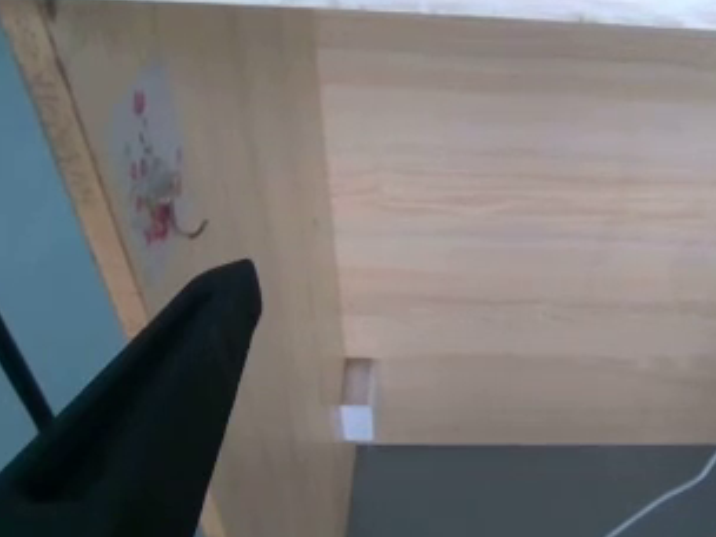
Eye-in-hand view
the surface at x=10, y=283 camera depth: 1.242 metres
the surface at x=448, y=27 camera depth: 0.737 metres
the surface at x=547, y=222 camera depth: 0.881 metres
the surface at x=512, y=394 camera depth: 1.091 metres
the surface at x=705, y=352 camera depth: 1.008 metres
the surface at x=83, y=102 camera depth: 0.303 metres
